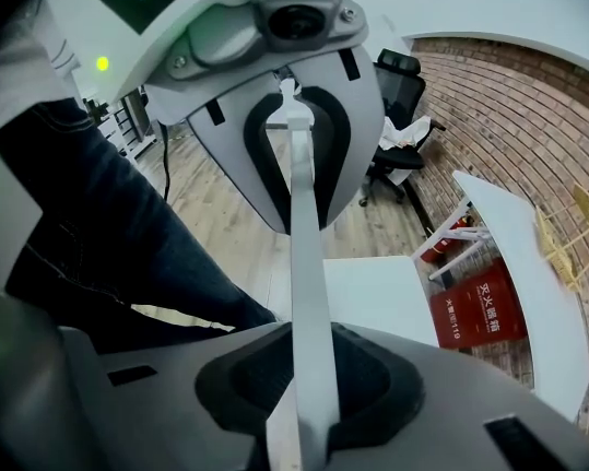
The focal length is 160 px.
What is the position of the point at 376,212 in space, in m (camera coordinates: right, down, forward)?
(0.646, -0.189, 1.213)

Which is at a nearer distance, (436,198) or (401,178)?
(436,198)

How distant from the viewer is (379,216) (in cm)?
118.4

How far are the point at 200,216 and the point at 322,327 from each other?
136.2 centimetres

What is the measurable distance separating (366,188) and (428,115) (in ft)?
2.848

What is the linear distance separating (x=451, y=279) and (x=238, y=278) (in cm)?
134.3

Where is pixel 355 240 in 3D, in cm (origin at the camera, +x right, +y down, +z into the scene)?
(41.1, 3.5, 106.3)

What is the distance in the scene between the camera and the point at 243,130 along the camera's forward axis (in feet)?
0.253

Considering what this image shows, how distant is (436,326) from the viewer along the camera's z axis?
661mm

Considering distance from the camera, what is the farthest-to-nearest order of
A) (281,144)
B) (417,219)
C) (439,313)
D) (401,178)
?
(281,144)
(401,178)
(417,219)
(439,313)

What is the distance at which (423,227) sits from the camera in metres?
1.125

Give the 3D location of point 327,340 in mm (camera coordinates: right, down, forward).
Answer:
(14, 46, 64)

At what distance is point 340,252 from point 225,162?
39.29 inches

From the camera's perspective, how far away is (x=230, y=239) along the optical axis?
1076 mm

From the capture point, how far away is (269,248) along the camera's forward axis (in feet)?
3.396

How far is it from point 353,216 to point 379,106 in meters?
1.186

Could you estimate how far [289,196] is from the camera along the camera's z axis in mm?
117

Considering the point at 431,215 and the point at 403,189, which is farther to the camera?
the point at 403,189

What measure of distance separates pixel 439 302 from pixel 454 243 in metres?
0.386

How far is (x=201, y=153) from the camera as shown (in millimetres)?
1777

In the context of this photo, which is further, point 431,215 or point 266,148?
point 431,215

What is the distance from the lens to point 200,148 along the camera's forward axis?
1877 millimetres

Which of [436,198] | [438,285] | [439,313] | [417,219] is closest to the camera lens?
[439,313]
